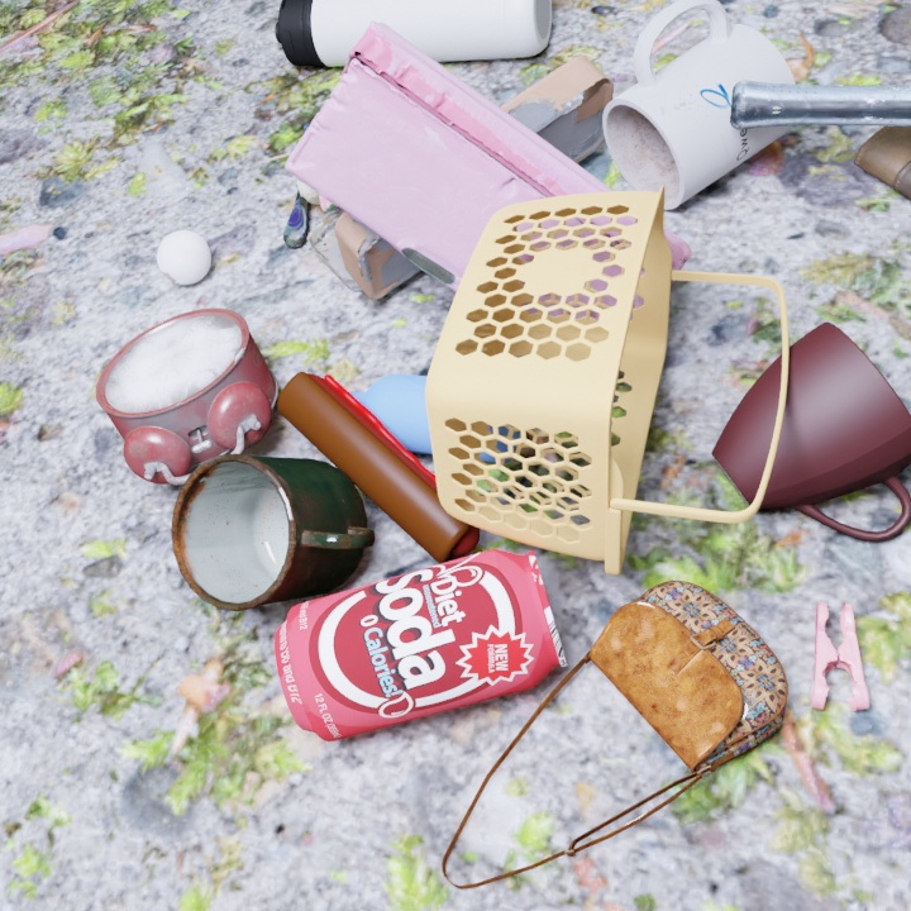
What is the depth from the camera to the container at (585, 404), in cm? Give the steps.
Opposite edges: (609, 191), (609, 573)
Physical size across the line of sight: about 20.0 cm
Size in the image = 573 - 191 = 382 px
Focal length: about 1160 px
Distance from the camera = focal length * physical size / size in the image = 1160 * 20.0 / 382 = 60.7 cm
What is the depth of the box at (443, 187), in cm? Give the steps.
Opposite edges: (352, 62), (561, 193)
Physical size across the line of sight: about 17.5 cm
Size in the image = sqrt((561 - 352)^2 + (193 - 62)^2) = 247 px
Distance from the camera = focal length * physical size / size in the image = 1160 * 17.5 / 247 = 82.2 cm
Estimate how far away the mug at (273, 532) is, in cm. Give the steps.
Opposite edges: (171, 532), (374, 533)
Physical size across the line of sight: about 11.4 cm
Size in the image = sqrt((374 - 171)^2 + (533 - 532)^2) = 203 px
Distance from the camera = focal length * physical size / size in the image = 1160 * 11.4 / 203 = 65.1 cm
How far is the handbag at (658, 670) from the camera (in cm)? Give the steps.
Opposite edges: (441, 874), (773, 653)
Physical size across the line of sight: about 19.8 cm
Size in the image = sqrt((773 - 441)^2 + (874 - 653)^2) = 399 px
Distance from the camera = focal length * physical size / size in the image = 1160 * 19.8 / 399 = 57.6 cm
